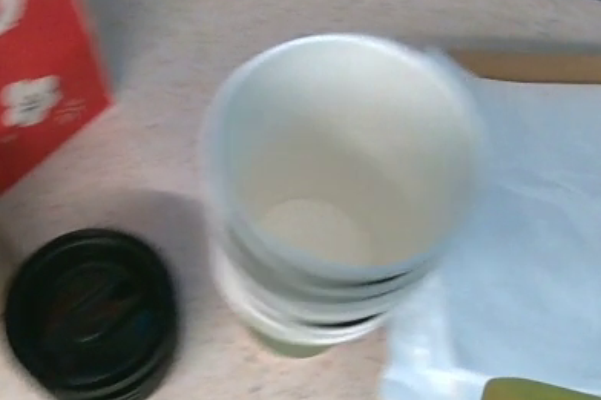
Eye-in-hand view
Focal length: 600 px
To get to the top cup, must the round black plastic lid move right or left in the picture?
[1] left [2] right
2

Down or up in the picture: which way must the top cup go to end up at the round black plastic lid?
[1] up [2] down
2

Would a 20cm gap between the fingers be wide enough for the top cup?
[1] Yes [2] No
1

